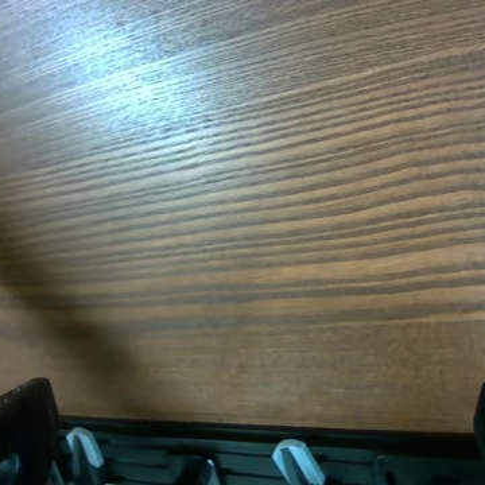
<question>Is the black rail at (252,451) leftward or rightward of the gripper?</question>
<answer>Left.</answer>
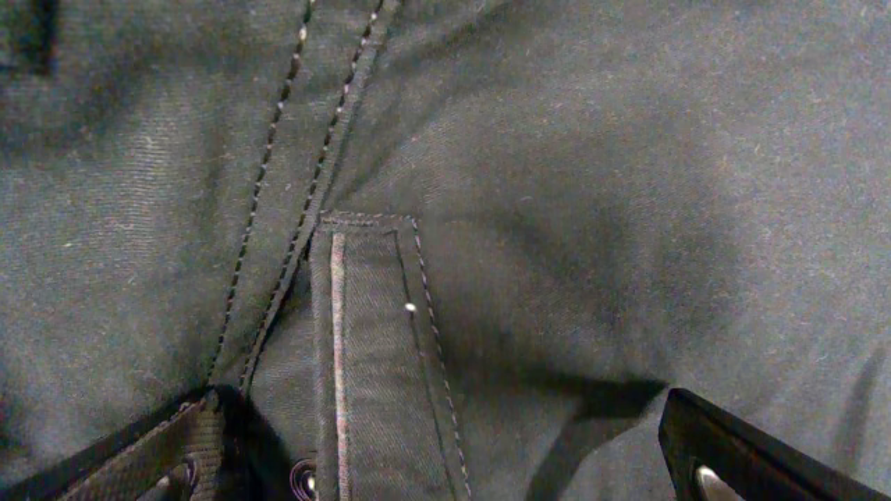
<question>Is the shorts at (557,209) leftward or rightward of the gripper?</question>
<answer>Right.</answer>
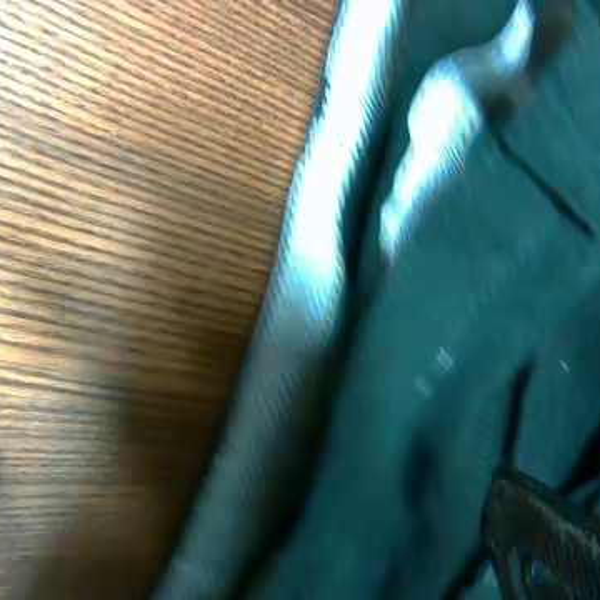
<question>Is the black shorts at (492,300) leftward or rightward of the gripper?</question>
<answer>Right.</answer>
